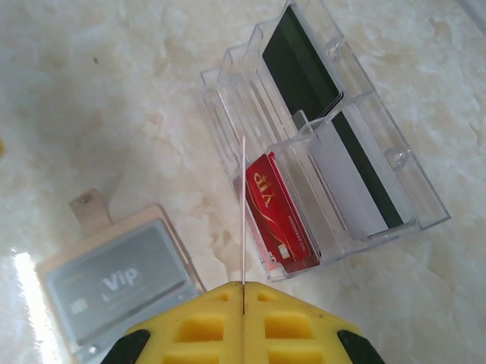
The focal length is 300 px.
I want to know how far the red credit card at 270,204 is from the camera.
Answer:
Roughly 0.237 meters.
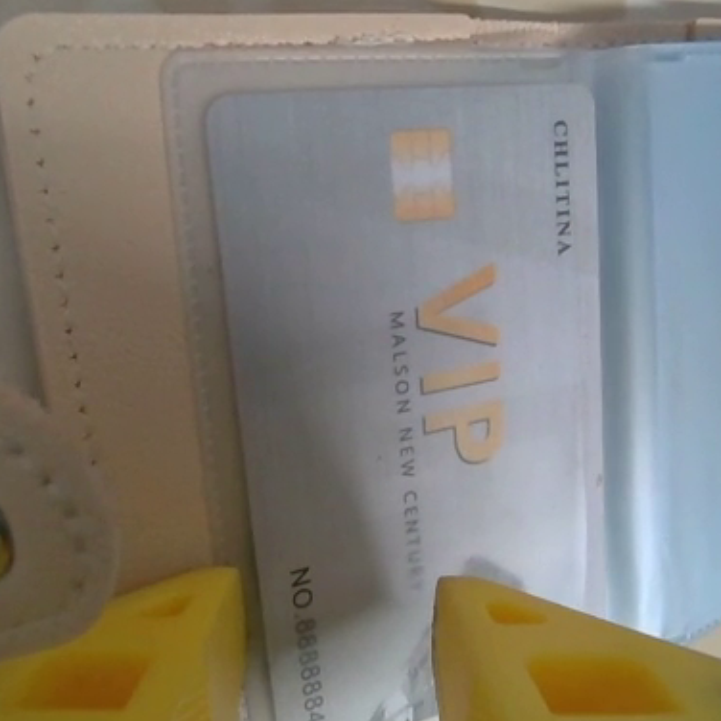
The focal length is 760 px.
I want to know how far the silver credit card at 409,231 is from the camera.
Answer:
Roughly 0.095 meters.
